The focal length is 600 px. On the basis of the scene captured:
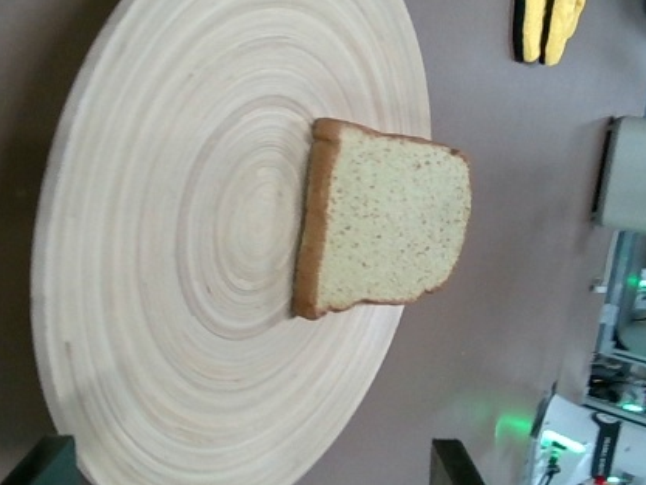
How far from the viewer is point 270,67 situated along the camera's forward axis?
294 mm

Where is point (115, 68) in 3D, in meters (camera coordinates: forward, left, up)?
(0.193, 0.069, 0.057)

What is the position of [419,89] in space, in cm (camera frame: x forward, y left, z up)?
(39.0, -6.2, 10.0)

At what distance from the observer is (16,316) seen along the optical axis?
222mm

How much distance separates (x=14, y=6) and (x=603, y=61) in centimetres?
115.3

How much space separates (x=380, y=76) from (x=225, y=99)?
12.8cm

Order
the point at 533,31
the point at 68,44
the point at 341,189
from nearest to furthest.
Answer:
the point at 68,44, the point at 341,189, the point at 533,31

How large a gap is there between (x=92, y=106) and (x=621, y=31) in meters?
1.320

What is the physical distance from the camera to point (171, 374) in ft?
0.905

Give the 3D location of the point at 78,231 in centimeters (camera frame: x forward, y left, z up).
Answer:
(19.9, 8.3, 0.4)

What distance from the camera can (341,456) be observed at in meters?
0.493

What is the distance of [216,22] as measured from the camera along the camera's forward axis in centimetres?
24.6

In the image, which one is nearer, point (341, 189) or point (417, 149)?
point (341, 189)

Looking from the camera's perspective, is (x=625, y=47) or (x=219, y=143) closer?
(x=219, y=143)

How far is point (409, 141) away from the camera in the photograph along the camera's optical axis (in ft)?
1.230

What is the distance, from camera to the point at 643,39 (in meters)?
1.522

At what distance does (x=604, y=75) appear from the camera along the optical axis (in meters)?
1.171

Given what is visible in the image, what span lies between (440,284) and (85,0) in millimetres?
298

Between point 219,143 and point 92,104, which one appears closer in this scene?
point 92,104

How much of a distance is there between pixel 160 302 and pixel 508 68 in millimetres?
526

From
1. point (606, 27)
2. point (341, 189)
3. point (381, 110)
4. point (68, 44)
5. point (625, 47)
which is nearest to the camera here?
point (68, 44)

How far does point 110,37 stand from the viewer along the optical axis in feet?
0.602

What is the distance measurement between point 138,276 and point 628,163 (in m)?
1.276
